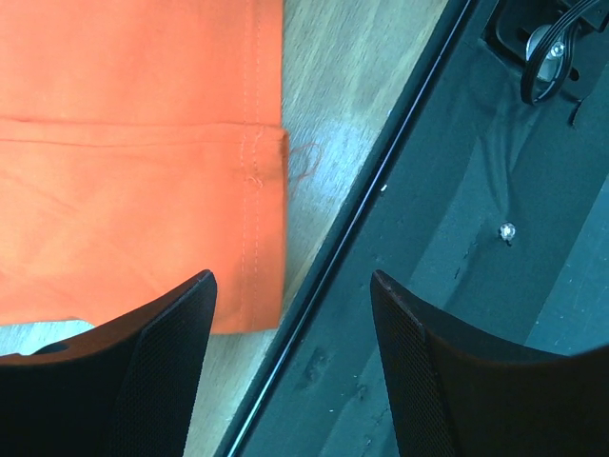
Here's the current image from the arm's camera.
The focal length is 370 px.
1. Which of the point at <533, 273> and the point at <248, 17> is the camera farther from?
the point at <533, 273>
2. Which has the larger distance to the camera, the point at <567, 51> or the point at <80, 152>?
the point at <567, 51>
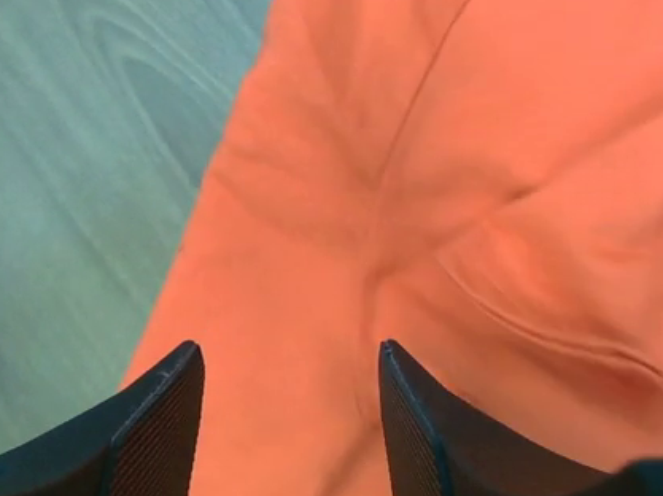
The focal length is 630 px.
3. Which of the point at <620, 177> and the point at <299, 485> is the camera farther from?
the point at <299, 485>
4. Which has the larger distance to the camera, the point at <159, 102> or the point at <625, 212>?
the point at <159, 102>
